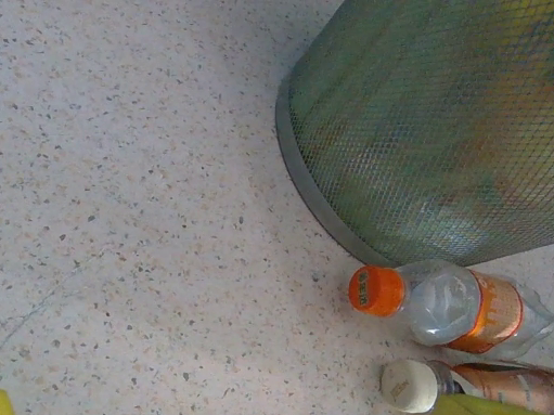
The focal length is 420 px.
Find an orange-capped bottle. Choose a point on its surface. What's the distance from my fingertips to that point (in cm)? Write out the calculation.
Where the fingertips would meet: at (220, 414), depth ≈ 9.3 cm
Orange-capped bottle: at (456, 308), depth ≈ 25.9 cm
Forward = object depth - fingertip depth = 25.9 - 9.3 = 16.6 cm
Right of the fingertips ≈ 14.9 cm
Down from the fingertips ≈ -0.4 cm
Straight-line distance = sqrt(forward^2 + right^2 + down^2) = sqrt(16.6^2 + 14.9^2 + (-0.4)^2) = 22.3 cm
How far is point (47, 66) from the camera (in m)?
0.242
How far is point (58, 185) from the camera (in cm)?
22.1
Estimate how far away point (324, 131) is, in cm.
27.5
